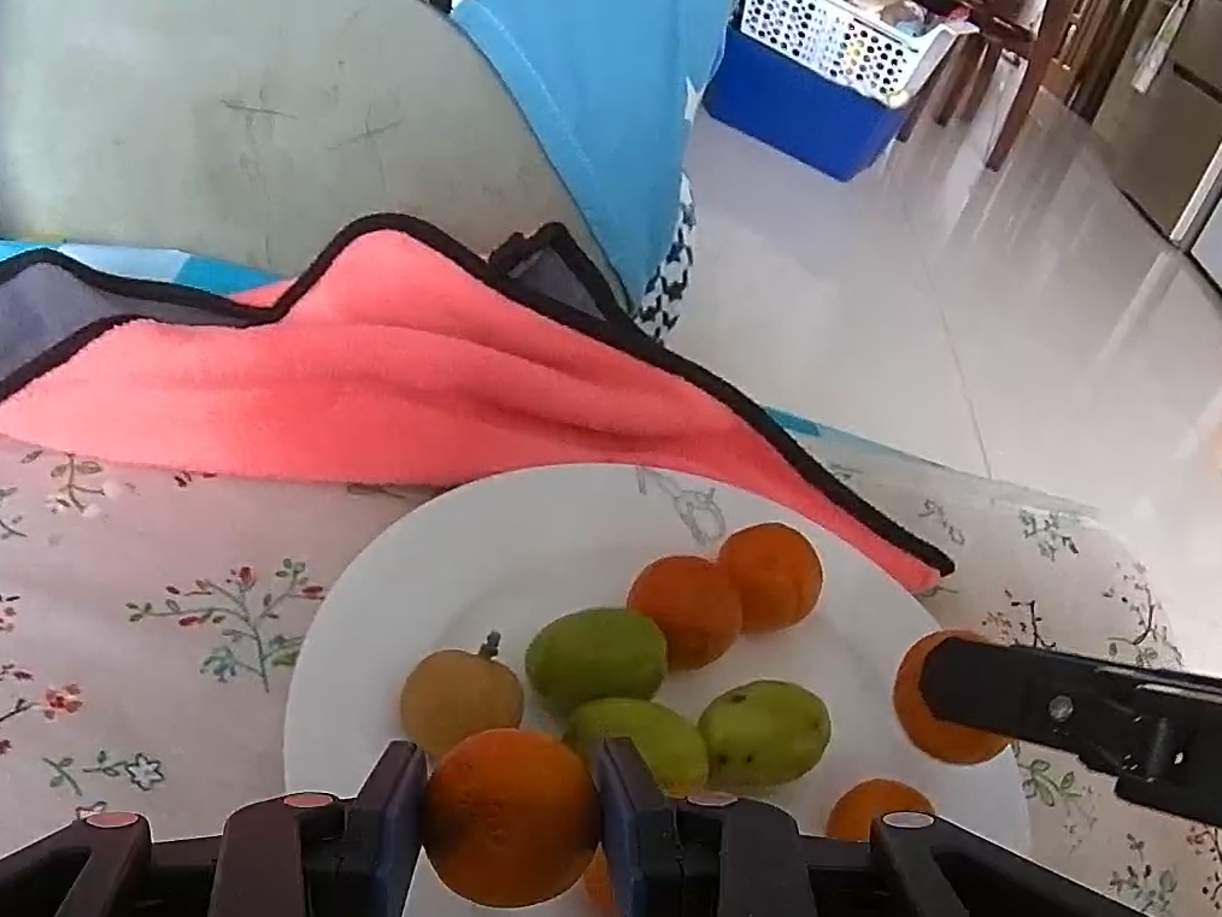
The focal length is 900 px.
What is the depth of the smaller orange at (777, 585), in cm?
26.3
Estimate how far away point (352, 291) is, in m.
0.299
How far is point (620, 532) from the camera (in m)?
0.275
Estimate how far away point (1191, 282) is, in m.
2.035
